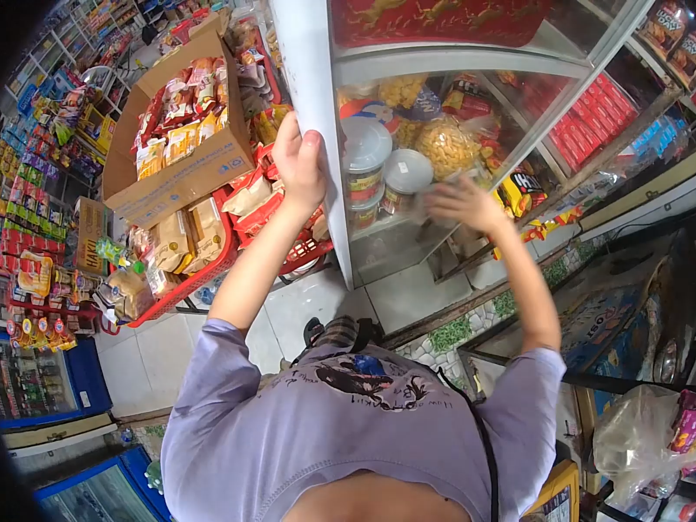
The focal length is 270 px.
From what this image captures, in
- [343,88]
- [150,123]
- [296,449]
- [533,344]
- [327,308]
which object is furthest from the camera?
[327,308]

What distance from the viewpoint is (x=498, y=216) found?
0.367 meters

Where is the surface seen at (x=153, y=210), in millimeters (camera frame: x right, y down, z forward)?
(-491, -126, 530)

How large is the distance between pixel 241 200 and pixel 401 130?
1.294 feet

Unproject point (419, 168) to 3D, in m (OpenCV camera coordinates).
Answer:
(0.117, -0.154, 0.415)

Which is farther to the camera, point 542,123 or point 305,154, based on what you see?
point 542,123

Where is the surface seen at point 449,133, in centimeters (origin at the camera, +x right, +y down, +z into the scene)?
(17.3, -22.5, 40.3)

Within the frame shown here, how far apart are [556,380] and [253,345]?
46.95 inches

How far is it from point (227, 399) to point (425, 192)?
0.385 meters

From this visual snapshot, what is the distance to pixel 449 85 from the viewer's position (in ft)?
1.778

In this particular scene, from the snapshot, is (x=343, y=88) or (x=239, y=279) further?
(x=343, y=88)

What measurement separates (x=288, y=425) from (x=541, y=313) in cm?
33.3

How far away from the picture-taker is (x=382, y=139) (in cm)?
29.9

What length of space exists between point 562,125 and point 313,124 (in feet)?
1.427

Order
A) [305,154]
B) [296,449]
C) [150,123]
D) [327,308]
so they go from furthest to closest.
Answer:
[327,308]
[150,123]
[305,154]
[296,449]

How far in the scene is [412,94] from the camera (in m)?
0.379

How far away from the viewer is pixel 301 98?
16.1cm

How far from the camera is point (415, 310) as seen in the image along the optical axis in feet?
4.036

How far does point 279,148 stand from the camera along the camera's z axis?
0.717 ft

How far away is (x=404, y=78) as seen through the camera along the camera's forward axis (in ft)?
1.137

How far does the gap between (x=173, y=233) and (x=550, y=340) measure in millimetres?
792

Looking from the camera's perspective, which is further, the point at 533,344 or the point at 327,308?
the point at 327,308

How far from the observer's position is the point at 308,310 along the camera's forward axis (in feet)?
4.187
